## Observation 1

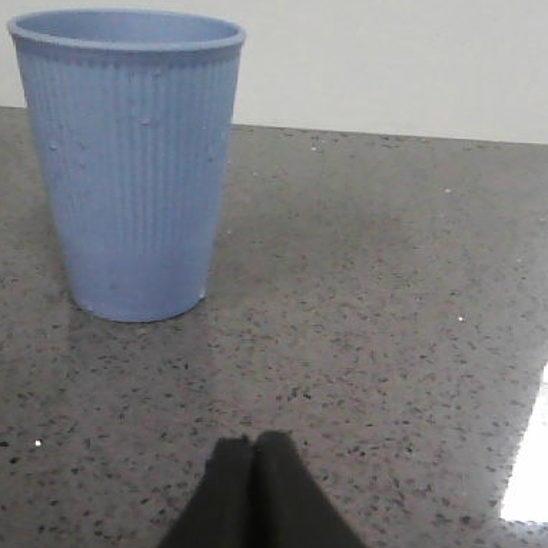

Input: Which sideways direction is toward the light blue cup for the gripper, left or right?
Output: left
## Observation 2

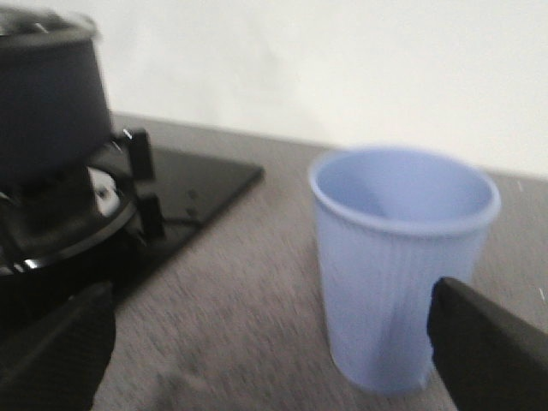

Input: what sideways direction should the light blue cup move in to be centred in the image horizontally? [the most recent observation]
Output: left
